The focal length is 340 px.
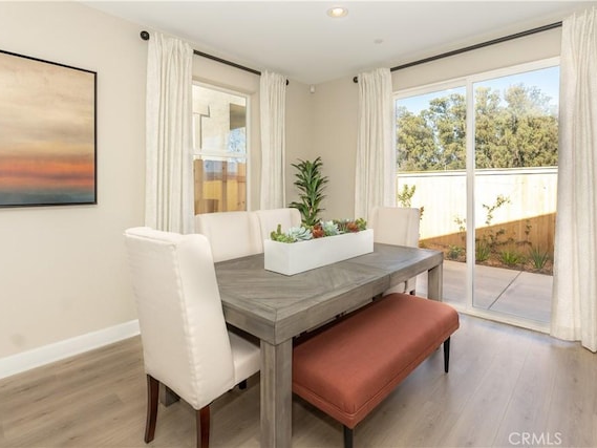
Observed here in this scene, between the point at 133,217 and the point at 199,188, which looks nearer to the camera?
the point at 133,217

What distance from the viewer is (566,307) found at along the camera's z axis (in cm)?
264

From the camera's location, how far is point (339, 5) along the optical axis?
2.55 metres

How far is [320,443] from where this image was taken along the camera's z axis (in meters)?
1.63

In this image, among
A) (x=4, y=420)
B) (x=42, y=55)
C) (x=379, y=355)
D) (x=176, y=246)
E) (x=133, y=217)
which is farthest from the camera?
(x=133, y=217)

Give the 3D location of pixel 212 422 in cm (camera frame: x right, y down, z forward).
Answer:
(-46, 105, 179)

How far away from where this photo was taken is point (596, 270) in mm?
2499

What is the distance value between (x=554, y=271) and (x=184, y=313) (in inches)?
114

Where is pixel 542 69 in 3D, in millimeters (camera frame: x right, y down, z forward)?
(2079, -1311, 2810)

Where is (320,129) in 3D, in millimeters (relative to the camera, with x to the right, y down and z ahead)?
(294, -1250, 4447)

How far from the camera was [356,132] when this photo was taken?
13.3 feet

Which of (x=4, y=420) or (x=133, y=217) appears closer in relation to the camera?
(x=4, y=420)

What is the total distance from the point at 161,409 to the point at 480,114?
11.5ft

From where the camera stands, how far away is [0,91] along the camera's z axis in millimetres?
2181

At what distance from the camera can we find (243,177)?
3.91 m

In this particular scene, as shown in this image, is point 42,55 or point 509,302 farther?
point 509,302

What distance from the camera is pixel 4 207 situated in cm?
224

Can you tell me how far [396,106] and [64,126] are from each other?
3.12 m

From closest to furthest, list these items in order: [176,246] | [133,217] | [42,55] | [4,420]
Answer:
[176,246]
[4,420]
[42,55]
[133,217]

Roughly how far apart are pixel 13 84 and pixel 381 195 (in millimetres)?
3209

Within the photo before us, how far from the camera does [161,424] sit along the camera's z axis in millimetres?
1790

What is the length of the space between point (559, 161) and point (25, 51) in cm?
400

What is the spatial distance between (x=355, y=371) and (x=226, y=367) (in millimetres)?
550
